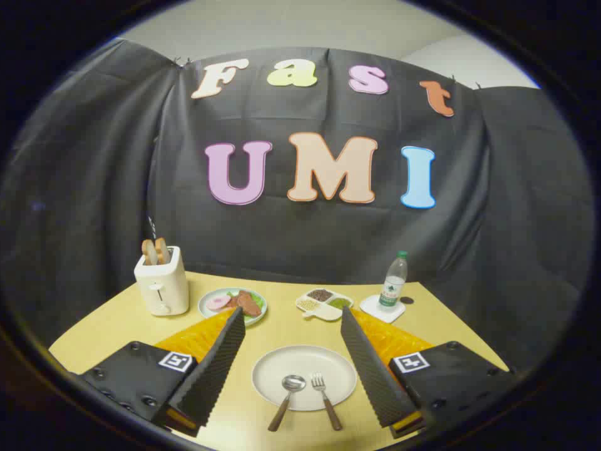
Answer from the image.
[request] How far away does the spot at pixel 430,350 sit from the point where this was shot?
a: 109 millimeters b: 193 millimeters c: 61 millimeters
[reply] c
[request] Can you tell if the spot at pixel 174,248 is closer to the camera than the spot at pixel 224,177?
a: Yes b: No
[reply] a
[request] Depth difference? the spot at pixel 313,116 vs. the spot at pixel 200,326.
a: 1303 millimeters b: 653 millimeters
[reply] b
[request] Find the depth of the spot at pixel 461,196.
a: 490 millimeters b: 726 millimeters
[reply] b
